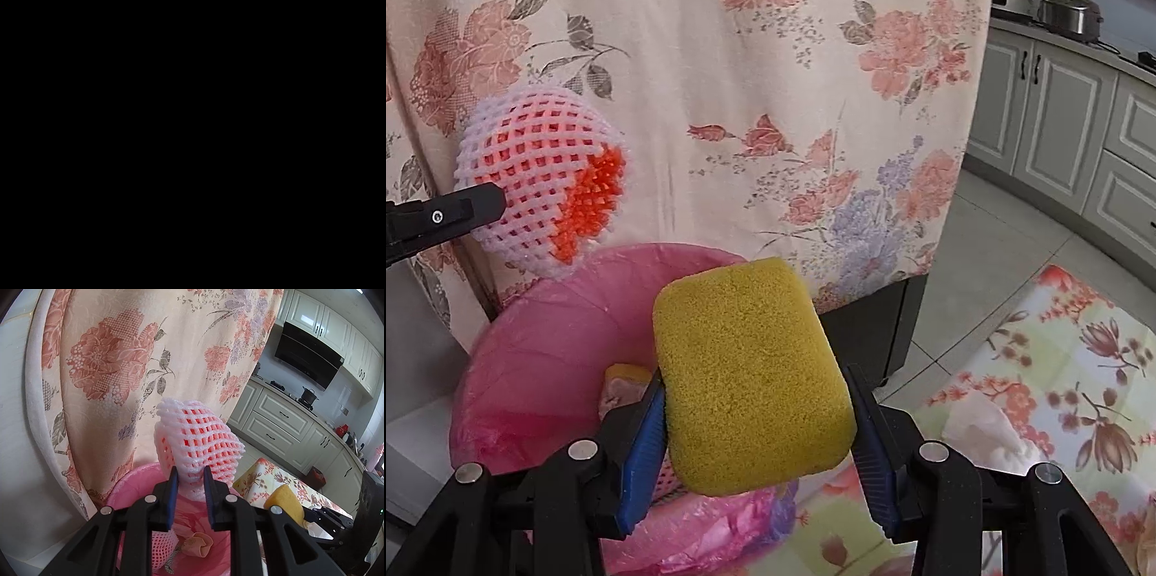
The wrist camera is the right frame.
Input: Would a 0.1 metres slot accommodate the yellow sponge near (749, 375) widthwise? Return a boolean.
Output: True
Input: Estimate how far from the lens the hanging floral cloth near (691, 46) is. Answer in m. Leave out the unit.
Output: 0.284
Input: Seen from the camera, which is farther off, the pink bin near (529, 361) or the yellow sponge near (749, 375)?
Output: pink bin
